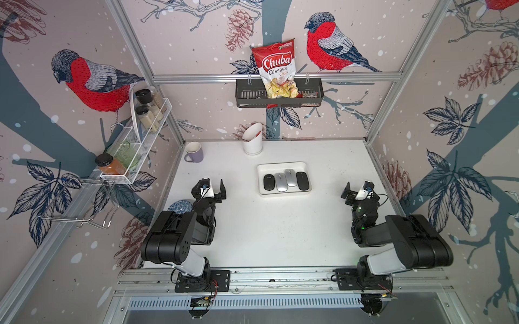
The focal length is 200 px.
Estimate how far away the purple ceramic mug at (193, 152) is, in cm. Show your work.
Real size ≈ 11.5 cm
Endpoints: (193, 141), (193, 162)
Apparent size = 162 - 141 = 21 px
Depth = focal length × real size / apparent size = 200 × 11.5 / 21 = 109.5 cm
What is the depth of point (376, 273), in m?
0.619
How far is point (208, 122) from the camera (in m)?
1.169
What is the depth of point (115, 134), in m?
0.751
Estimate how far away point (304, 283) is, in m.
0.742
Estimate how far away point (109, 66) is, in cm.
72.3
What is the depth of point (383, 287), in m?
0.711
